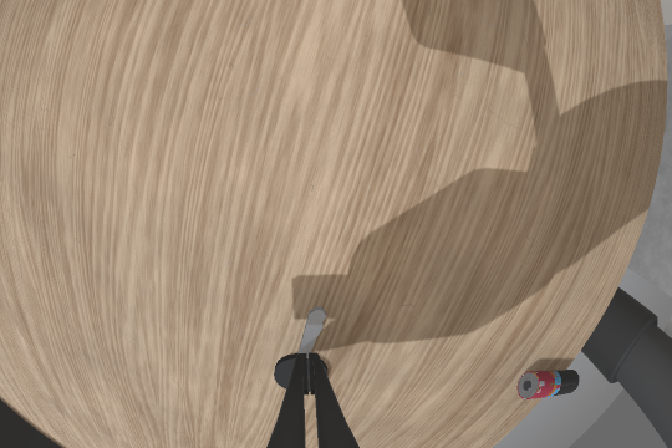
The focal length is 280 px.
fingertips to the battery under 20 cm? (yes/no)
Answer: yes
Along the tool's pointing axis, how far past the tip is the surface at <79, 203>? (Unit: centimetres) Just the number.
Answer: 1.2
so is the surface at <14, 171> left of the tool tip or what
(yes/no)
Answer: yes
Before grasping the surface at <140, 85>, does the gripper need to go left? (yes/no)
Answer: yes
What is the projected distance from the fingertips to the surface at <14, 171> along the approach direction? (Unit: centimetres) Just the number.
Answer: 1.5
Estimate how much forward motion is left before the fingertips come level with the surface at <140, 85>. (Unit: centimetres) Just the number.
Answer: 1.0
